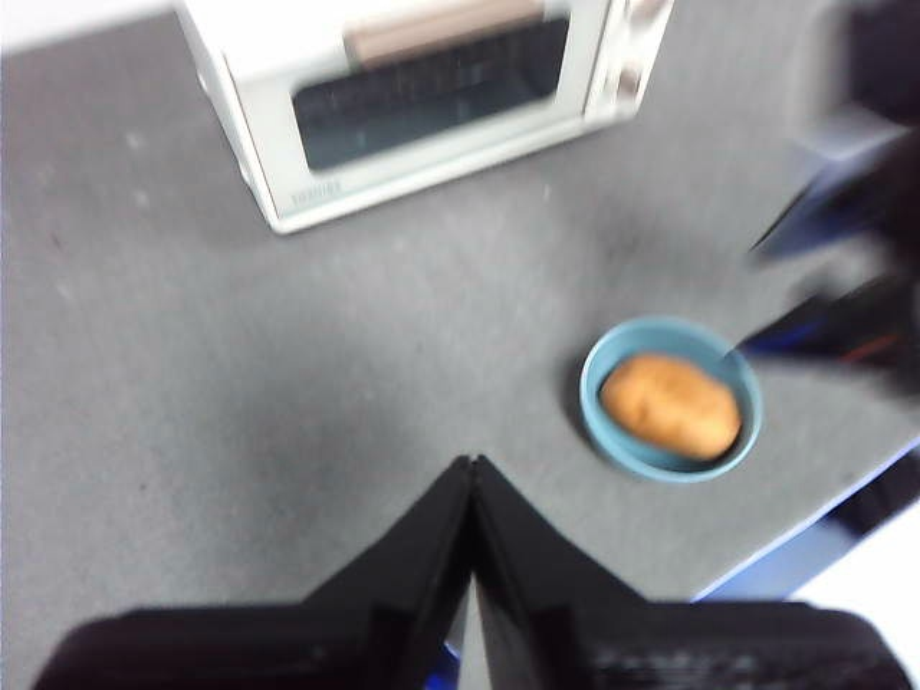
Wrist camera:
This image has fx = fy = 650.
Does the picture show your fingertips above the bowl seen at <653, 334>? No.
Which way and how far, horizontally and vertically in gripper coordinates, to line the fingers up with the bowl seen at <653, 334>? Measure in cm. The gripper should go 13.4 centimetres right and 9.0 centimetres down.
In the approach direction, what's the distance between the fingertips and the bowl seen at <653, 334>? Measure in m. Looks like 0.350 metres.
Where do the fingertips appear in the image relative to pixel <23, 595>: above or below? The fingertips appear above pixel <23, 595> in the image.
